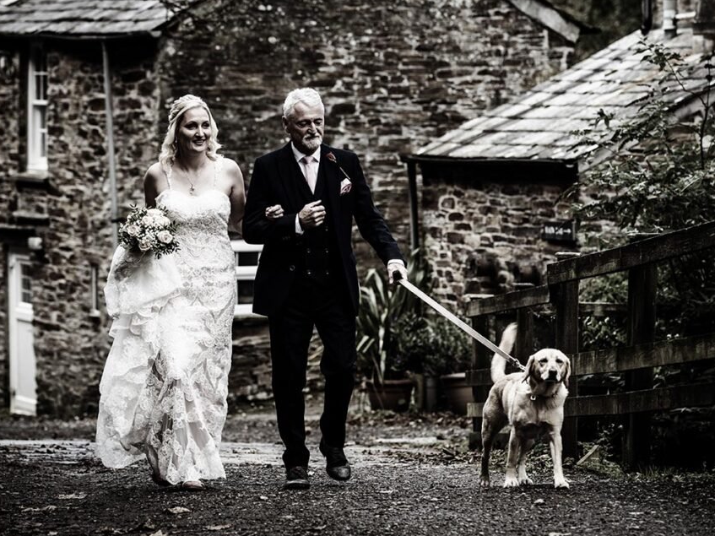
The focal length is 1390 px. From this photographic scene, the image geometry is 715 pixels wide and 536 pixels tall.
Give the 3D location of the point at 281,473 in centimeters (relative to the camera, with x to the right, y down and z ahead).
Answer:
(-49, 132, 888)

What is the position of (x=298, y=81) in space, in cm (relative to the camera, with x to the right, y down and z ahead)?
(-81, -256, 1907)

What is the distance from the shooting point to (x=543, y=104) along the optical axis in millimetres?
17384

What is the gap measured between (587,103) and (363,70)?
155 inches

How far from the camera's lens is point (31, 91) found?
21.2 metres

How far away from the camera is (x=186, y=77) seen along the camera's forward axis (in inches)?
734

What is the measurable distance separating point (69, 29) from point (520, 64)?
248 inches

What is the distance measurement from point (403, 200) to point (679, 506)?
42.5 ft

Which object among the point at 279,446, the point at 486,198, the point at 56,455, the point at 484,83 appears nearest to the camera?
the point at 56,455

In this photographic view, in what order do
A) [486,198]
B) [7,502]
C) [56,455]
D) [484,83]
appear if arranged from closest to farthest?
[7,502] → [56,455] → [486,198] → [484,83]

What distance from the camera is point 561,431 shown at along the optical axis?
9.30 meters

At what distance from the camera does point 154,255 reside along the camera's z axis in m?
8.09

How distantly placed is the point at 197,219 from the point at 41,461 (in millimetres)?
2886

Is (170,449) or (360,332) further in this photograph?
(360,332)

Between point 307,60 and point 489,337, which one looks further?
point 307,60

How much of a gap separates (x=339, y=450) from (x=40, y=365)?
46.3 ft

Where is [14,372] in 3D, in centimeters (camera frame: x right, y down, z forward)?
(-549, 168, 2235)

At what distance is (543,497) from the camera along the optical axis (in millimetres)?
7146

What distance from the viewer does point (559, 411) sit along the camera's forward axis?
751 centimetres

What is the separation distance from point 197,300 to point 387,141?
11539 millimetres

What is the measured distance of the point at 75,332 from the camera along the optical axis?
2047 centimetres

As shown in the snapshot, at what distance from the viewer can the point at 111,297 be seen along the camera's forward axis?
819 centimetres
